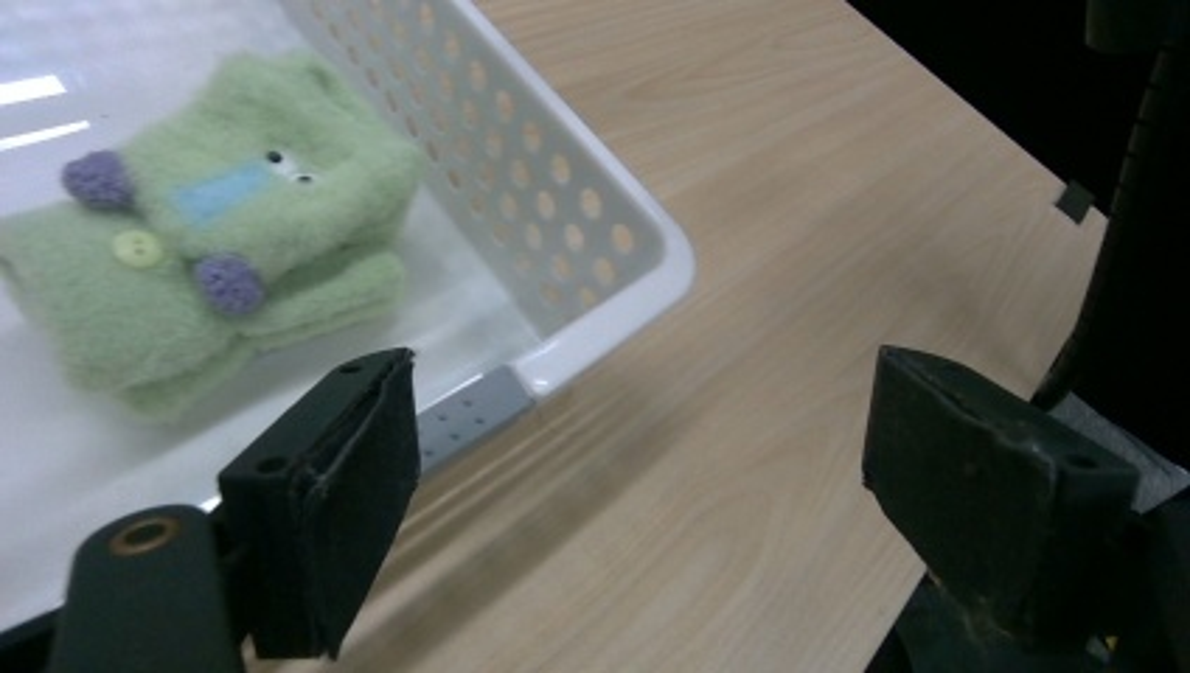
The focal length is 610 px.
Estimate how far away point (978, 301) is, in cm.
33.4
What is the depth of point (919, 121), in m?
0.422
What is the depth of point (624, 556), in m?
0.201
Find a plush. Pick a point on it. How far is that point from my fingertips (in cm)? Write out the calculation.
Where the fingertips would meet: pixel (646, 377), depth ~ 11.4 cm
Plush: pixel (211, 264), depth ~ 16.3 cm
Forward = object depth - fingertip depth = 16.3 - 11.4 = 4.9 cm
Right of the fingertips ~ -11.3 cm
Down from the fingertips ~ -2.7 cm
Distance = sqrt(forward**2 + right**2 + down**2) = sqrt(4.9**2 + (-11.3)**2 + (-2.7)**2) = 12.6 cm
